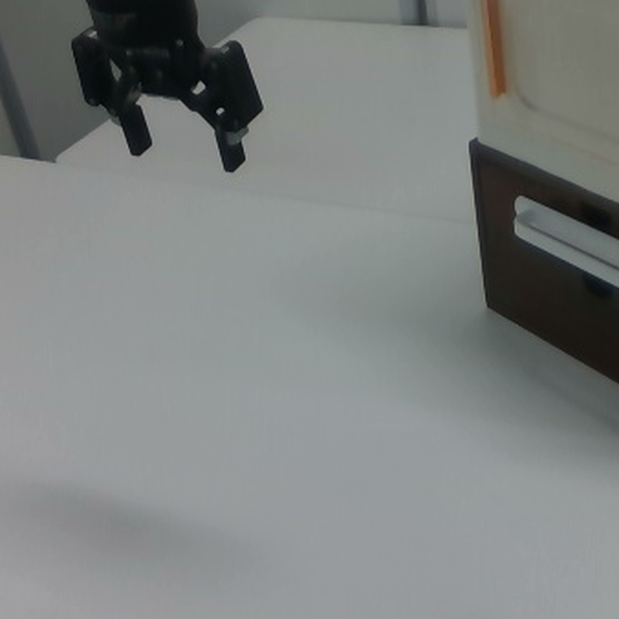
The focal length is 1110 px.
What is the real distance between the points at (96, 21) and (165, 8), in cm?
5.4
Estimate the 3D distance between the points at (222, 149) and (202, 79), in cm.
5.5
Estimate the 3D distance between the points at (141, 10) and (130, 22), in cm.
1.3
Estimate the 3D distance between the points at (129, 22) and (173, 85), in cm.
6.1
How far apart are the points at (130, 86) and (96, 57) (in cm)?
4.0
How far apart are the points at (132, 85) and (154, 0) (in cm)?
8.8
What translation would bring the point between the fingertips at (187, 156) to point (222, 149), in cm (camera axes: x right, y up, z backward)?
3.4, 0.2, 4.0
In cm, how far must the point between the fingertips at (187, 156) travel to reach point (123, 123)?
5.6
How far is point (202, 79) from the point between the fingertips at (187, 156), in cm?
7.2
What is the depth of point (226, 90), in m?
0.813
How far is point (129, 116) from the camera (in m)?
0.889
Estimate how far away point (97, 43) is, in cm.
85.4
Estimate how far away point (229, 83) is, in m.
0.809
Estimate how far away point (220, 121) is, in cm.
83.6
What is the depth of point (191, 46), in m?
0.815
